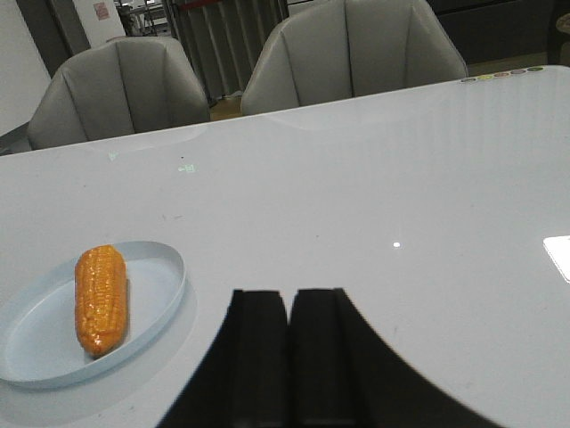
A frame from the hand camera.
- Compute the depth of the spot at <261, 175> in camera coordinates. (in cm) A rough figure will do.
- 62 centimeters
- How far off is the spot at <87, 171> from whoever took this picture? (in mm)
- 788 millimeters
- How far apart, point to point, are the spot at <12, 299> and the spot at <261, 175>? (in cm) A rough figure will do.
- 33 centimeters
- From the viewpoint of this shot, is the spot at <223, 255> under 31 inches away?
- Yes
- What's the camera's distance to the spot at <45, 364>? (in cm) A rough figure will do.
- 37 centimeters
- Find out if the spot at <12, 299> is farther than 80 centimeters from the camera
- No
